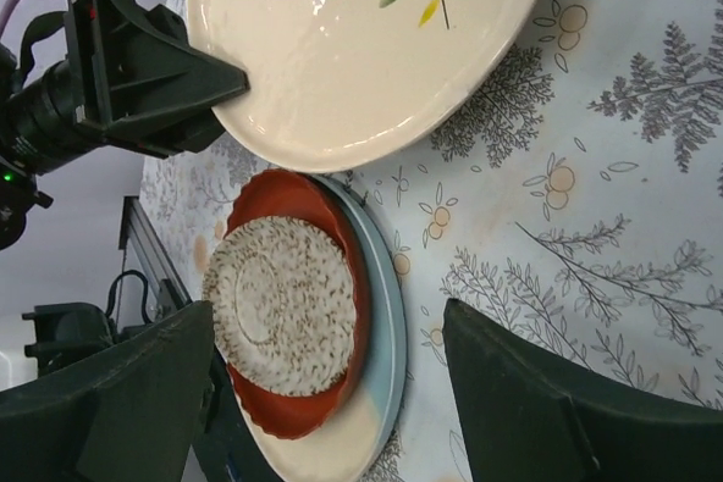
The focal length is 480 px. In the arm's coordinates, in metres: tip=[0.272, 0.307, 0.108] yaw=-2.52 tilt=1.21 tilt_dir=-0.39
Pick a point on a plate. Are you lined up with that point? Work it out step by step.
Plate: pixel (360, 49)
Spot straight below the gripper: (506, 302)
Gap right in the picture ≈ -0.043 m
Gap up in the picture ≈ 0.115 m
Picture right, in the arm's axes = (cos(yaw), sin(yaw)) = (cos(-2.52), sin(-2.52)) = (-0.813, -0.582)
Picture up, in the arm's axes = (-sin(yaw), cos(yaw)) = (0.582, -0.813)
Move = gap right × picture right + gap up × picture up = -0.043 × (-0.813, -0.582) + 0.115 × (0.582, -0.813) = (0.102, -0.068) m
New position = tip + move = (0.272, 0.307) + (0.102, -0.068) = (0.374, 0.239) m
Distance to move = √(0.102² + (-0.068)²) = 0.123 m
Lined up (within 0.02 m)? 0.123 ≥ 0.02, so no
